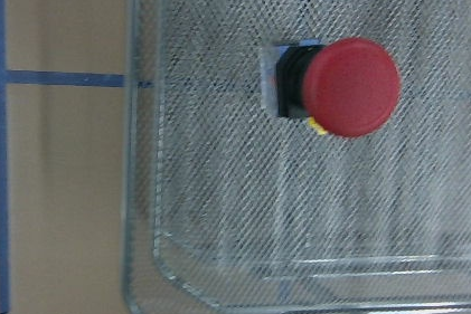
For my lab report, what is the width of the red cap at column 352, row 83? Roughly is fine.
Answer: Just about 4 cm.
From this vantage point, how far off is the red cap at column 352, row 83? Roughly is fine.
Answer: The red cap at column 352, row 83 sits about 20 cm away.
